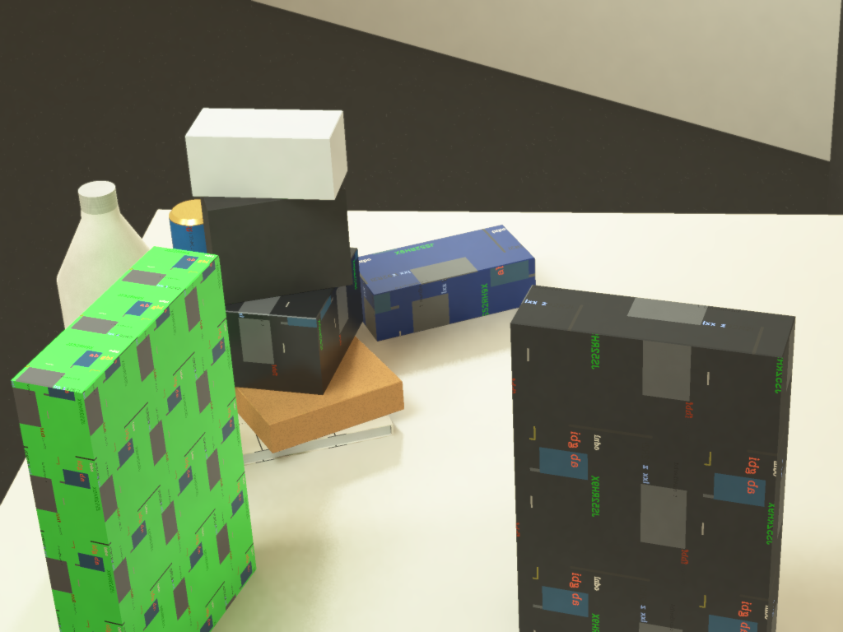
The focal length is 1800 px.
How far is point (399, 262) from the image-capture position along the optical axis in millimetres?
1871

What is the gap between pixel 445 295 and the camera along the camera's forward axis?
184.6 centimetres

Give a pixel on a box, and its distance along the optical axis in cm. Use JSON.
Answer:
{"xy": [444, 281], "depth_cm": 183.7}

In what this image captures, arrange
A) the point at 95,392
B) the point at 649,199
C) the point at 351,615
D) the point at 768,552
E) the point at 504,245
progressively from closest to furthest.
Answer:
1. the point at 95,392
2. the point at 768,552
3. the point at 351,615
4. the point at 504,245
5. the point at 649,199

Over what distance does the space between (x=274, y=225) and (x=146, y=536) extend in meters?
0.40

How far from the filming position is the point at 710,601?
1357 millimetres

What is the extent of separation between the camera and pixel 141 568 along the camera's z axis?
1.33m

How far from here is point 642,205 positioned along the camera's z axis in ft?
12.55

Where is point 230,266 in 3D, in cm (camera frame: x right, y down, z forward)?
(-17.4, -4.5, 164.3)

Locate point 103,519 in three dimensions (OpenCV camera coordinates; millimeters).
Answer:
(-223, 143, 1266)

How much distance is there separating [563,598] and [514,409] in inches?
6.84

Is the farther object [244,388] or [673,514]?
[244,388]

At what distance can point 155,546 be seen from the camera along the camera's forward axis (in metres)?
1.34

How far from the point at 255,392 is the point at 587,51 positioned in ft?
9.05

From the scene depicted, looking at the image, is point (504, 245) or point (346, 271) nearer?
point (346, 271)

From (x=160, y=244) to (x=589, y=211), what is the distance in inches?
74.13

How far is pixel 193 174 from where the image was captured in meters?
1.62

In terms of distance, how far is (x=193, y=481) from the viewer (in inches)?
54.70
